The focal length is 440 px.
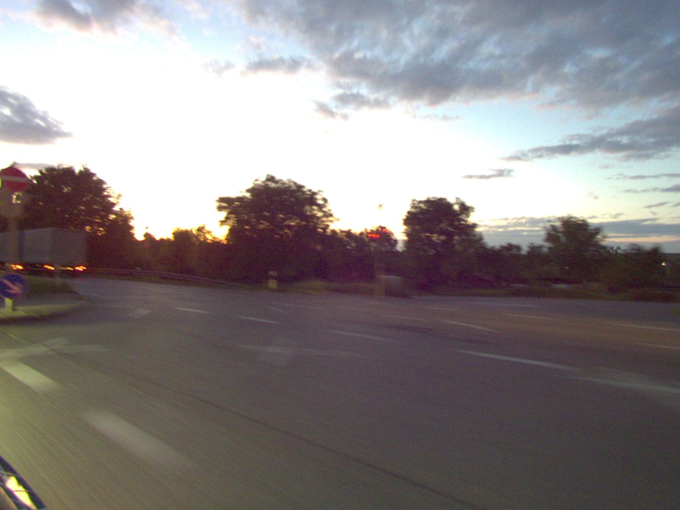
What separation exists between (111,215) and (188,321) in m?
49.0

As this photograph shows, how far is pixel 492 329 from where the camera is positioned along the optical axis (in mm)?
10153

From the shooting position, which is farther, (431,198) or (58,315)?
(431,198)

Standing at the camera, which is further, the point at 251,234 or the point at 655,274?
the point at 655,274

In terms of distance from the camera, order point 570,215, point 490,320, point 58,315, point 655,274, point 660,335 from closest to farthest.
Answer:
point 660,335 → point 58,315 → point 490,320 → point 655,274 → point 570,215

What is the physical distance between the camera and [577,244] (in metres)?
60.2

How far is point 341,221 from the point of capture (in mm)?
50377

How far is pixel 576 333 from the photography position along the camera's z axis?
9543 millimetres

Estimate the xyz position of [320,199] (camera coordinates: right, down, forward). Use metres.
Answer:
(-2.21, -6.28, 51.16)

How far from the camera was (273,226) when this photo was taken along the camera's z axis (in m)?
31.8

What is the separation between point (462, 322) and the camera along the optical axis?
1146 cm

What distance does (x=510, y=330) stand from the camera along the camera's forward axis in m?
9.99

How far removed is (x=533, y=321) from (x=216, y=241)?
25.8 metres

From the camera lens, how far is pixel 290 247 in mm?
29078

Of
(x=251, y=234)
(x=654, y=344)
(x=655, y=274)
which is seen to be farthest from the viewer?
(x=655, y=274)

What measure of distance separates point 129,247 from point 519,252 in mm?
55596

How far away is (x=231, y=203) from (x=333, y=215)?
70.5 ft

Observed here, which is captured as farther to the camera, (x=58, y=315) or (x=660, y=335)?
(x=58, y=315)

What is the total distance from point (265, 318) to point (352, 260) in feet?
223

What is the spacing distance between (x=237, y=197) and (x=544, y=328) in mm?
24209

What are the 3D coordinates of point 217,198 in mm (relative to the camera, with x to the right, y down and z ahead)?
(-7969, -3595, 28862)

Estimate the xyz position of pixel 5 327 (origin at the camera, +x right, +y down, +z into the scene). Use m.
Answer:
(-6.63, 1.40, 8.97)

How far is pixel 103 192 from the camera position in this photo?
171 ft
